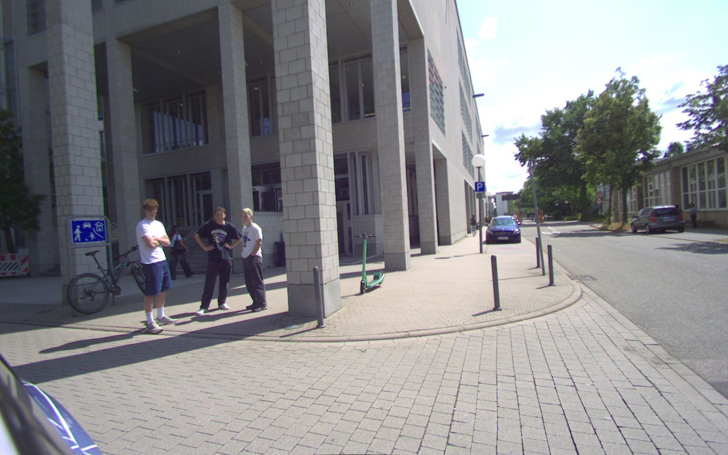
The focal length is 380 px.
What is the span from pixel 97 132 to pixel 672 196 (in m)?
34.6

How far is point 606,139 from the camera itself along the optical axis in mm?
28066

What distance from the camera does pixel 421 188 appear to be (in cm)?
1599

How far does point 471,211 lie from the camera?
136ft

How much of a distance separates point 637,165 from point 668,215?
7239 millimetres

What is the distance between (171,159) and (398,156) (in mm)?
15179

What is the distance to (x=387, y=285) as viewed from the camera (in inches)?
326

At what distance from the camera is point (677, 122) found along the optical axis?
52.4ft

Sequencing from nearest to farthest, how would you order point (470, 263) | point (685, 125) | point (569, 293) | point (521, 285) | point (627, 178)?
point (569, 293) < point (521, 285) < point (470, 263) < point (685, 125) < point (627, 178)

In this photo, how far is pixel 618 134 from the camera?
26.6 m

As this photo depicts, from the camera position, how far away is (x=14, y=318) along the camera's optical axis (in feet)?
22.9

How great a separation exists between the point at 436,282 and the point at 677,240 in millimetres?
14009

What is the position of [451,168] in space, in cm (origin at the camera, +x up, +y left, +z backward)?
(351, -580, -2348)

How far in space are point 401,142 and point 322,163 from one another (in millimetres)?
5631

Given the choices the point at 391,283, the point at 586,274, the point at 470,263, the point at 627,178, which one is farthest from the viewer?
the point at 627,178

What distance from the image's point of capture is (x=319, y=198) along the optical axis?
19.0 feet

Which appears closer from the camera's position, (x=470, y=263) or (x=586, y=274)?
(x=586, y=274)

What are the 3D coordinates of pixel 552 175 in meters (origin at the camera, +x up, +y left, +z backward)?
(7.15, -28.26, -55.04)

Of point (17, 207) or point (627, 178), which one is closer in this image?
point (17, 207)

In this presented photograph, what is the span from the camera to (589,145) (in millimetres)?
27380

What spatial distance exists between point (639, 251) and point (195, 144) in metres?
20.8

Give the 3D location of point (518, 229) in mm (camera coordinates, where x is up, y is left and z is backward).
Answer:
(-184, -8744, -20646)

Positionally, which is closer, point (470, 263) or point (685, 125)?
point (470, 263)
